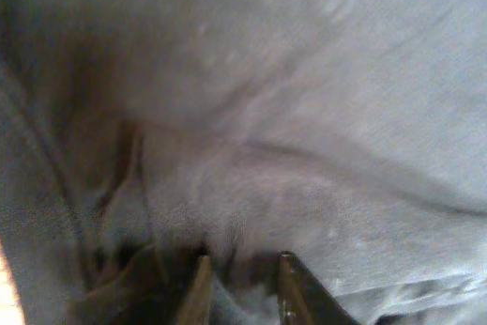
Given the gripper's current pointing direction, how far ahead of the fingertips is the cloth seen at (248, 122)?
1. 2.7cm
2. 1.5cm
3. 0.9cm
4. 0.5cm
=> 1
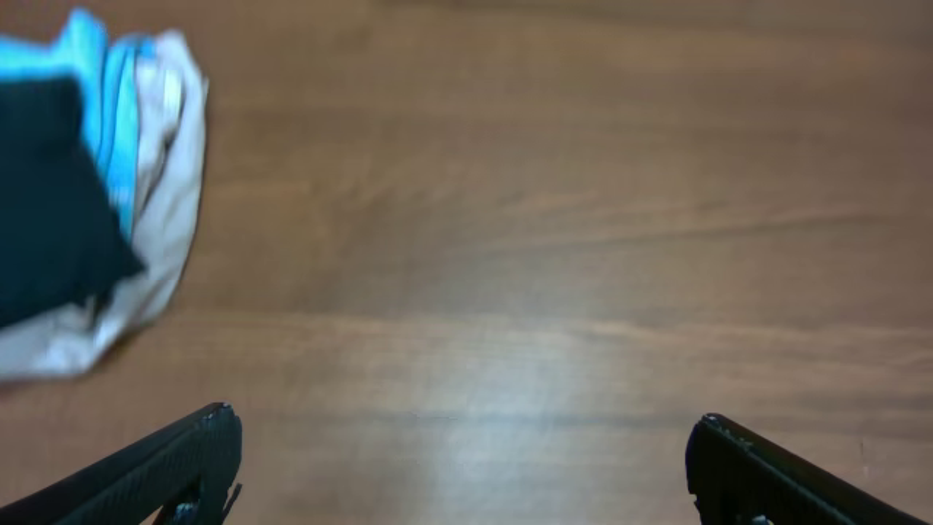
Given the gripper's current pointing direction, how far ahead of the fingertips is the cream garment seen at (53, 344)?
1. 70.5cm
2. 16.8cm
3. 144.3cm
4. 34.5cm
=> 2
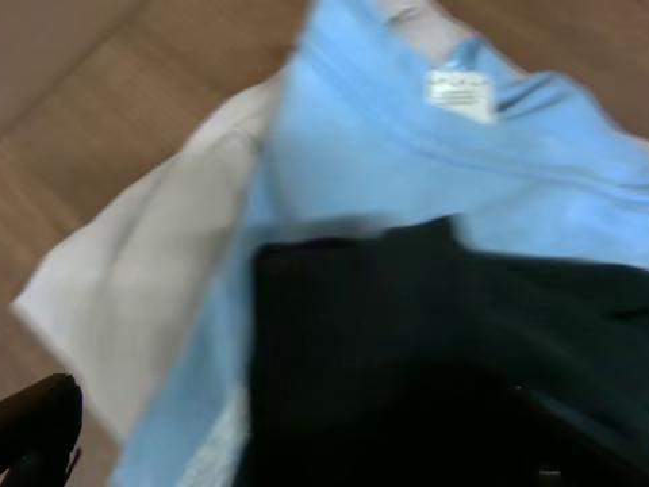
Given the gripper's current pointing direction, how far ahead of the fingertips is the cream garment seen at (108, 302)?
1. 4.5cm
2. 8.9cm
3. 17.6cm
=> 2
